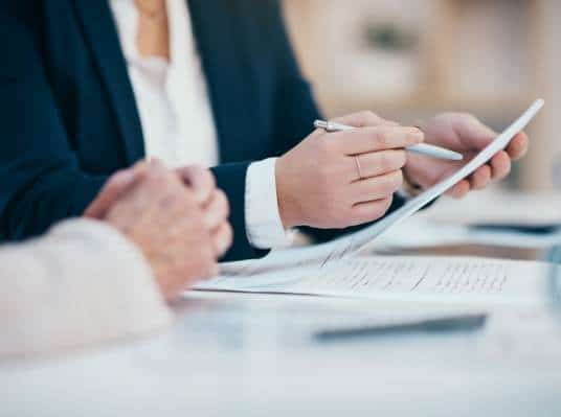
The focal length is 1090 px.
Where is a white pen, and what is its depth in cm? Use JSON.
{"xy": [411, 148], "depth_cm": 92.0}
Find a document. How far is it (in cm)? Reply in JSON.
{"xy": [402, 281], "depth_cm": 89.9}
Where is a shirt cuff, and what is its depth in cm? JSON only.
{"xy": [264, 208], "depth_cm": 93.2}
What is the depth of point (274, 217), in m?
0.937
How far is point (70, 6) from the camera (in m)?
1.105
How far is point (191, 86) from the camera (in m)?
1.247
